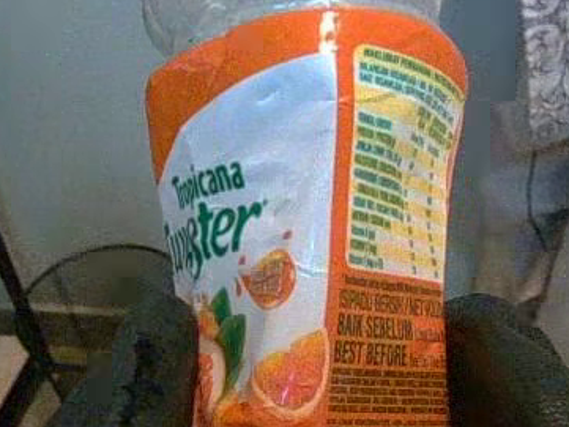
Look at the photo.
[request] Please tell me the depth of the bottle seen at (303, 295) as seen from the camera.
[reply] 0.079 metres
[request] If I drew a straight line from the bottle seen at (303, 295) to point (159, 18), how long would it be?
[reply] 0.058 metres
[request] Which is closer to the camera if you compare point (355, 218) and point (29, 401)?
[reply] point (355, 218)
[request] How far does point (159, 18) lie from the point of view of this shot?
[reply] 0.110 metres
[request] Kindly provide the distance between point (349, 167) and point (29, 401).
[reply] 1.051 metres
[request] Between point (338, 360) and point (219, 268), what's the distance?
[reply] 0.021 metres
[request] Could you estimate how far point (349, 167) is from the camera?
[reply] 0.083 metres
